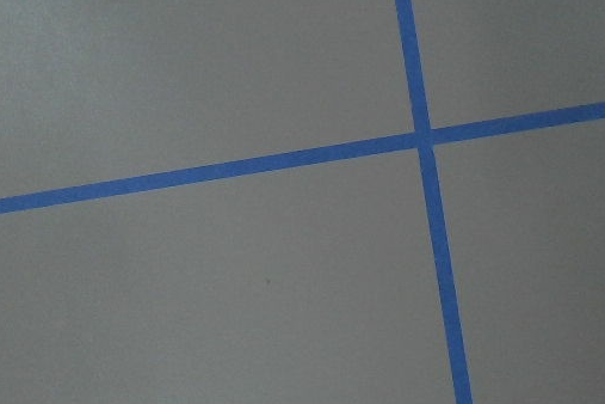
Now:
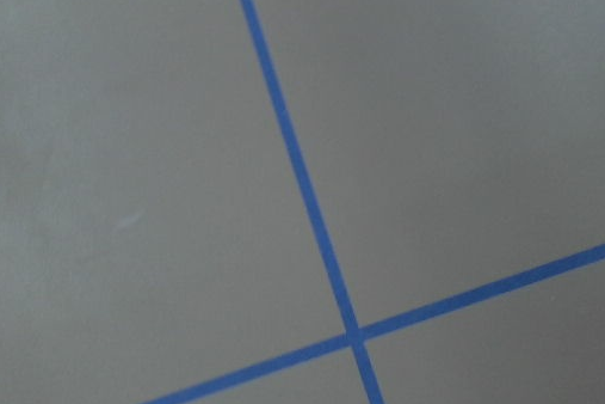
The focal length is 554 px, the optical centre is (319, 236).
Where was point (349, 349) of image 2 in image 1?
[414, 150]
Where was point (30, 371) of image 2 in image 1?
[43, 118]
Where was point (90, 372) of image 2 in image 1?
[112, 130]
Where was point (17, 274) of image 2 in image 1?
[35, 3]
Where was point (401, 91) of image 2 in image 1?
out of view
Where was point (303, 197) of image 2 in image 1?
out of view
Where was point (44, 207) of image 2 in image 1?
out of view
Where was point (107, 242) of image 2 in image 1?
out of view
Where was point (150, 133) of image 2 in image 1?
out of view
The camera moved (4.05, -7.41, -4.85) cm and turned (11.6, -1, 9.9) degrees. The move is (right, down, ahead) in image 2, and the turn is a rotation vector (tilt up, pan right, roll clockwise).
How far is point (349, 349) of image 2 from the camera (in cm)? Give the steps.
Same point in image 1: (414, 150)
Lens distortion: small
Without the rotation = (414, 150) rotated by (-11.6, 1, -9.9) degrees = (416, 247)
Shift in y = 247 − 349 = -102 px
Pixels from centre = 247 − 236 = 11 px
Depth = (focal length × move down − pixels from centre × move ahead) ÷ shift = (554 × (-7.41) − 11 × (-4.85)) ÷ (-102) = (-4105.14 − (-53.35)) ÷ (-102) = -4051.79 ÷ (-102) = 39.7 cm
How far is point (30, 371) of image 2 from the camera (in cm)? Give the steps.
Same point in image 1: (43, 118)
Lens distortion: small
Without the rotation = (43, 118) rotated by (-11.6, 1, -9.9) degrees = (52, 279)
Shift in y = 279 − 371 = -92 px
Pixels from centre = 279 − 236 = 43 px
Depth = (focal length × move down − pixels from centre × move ahead) ÷ shift = (554 × (-7.41) − 43 × (-4.85)) ÷ (-92) = (-4105.14 − (-208.55)) ÷ (-92) = -3896.59 ÷ (-92) = 42.4 cm
